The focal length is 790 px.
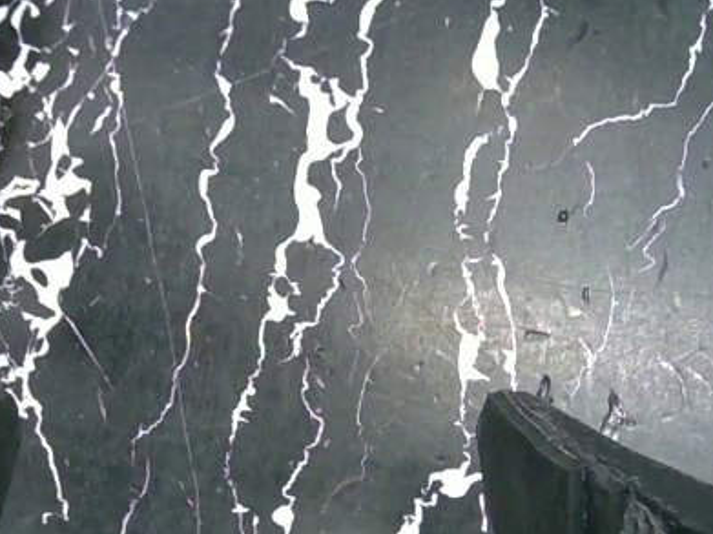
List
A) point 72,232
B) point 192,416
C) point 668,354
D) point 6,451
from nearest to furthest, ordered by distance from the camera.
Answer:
point 6,451, point 668,354, point 192,416, point 72,232

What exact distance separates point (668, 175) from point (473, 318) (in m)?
0.073

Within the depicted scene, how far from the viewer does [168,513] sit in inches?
10.18

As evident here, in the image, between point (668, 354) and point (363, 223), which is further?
point (363, 223)

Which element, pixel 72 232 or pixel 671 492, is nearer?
pixel 671 492

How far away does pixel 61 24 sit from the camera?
304mm

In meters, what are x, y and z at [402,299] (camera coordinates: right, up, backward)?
(0.014, -0.011, -0.259)

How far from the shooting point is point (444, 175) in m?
0.264

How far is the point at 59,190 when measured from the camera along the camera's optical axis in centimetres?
29.0

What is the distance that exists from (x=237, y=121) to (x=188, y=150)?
21 millimetres

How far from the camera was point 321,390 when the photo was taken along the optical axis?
0.257m

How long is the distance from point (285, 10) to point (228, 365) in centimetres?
12.8

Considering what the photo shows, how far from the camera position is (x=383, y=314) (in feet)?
0.849

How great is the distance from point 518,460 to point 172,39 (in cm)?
22.2

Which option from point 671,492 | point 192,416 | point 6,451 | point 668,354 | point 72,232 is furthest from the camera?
point 72,232

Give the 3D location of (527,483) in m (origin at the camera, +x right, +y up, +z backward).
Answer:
(0.026, -0.034, -0.124)

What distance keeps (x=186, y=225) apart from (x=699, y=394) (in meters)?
0.173

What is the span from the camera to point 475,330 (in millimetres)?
253

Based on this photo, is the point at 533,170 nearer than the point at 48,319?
Yes

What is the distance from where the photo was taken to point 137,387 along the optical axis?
10.60 inches

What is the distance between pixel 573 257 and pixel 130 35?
0.180 meters

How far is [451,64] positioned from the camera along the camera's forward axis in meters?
0.271

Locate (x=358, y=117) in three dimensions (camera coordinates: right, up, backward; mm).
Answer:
(0, 50, -274)
